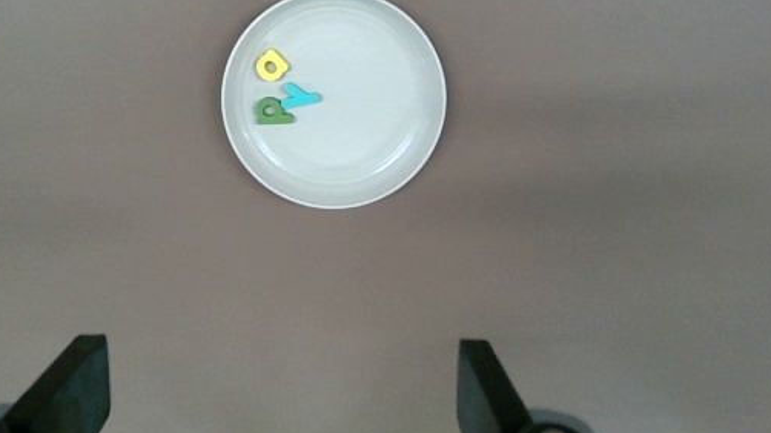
To center on the plate at (370, 165), the arm must translate right.
Moving straight along its axis, the tool tip reaches the level of the plate at (370, 165) after 397 mm.
